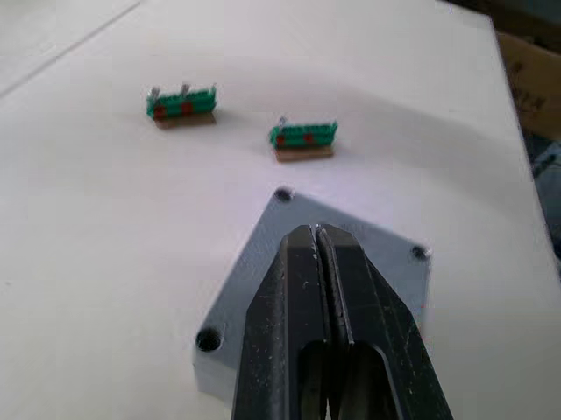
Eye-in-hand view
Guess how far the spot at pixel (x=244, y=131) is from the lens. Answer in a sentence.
Its depth is about 25.1 cm.
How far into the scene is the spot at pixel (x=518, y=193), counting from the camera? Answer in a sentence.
Its depth is about 27.2 cm.
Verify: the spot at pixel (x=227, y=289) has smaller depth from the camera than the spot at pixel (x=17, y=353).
Yes.
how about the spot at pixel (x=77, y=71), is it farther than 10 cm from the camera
Yes.
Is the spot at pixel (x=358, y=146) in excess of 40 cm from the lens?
No.
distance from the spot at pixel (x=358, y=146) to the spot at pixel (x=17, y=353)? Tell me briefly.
Around 23.6 cm, point to point.
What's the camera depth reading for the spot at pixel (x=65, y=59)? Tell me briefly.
26.2 cm from the camera.
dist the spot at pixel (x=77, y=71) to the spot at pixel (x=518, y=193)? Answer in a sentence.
I'd say 35.5 cm.
